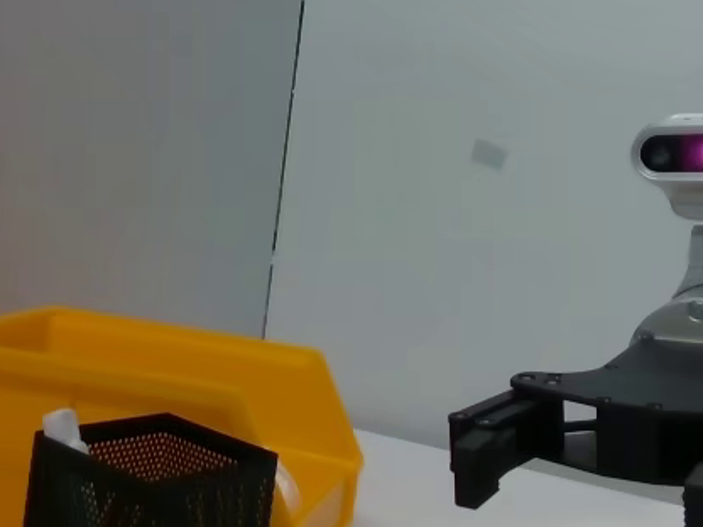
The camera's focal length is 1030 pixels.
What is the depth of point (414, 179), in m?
0.945
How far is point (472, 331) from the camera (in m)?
0.924
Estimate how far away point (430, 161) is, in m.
0.940
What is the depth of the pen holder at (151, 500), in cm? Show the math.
Real span ≈ 9.7 cm
Edge pixels: (26, 499), (272, 499)
Apparent span = 272 − 26 = 246 px
Depth = focal length × real span ÷ apparent span = 1030 × 9.7 ÷ 246 = 40.6 cm
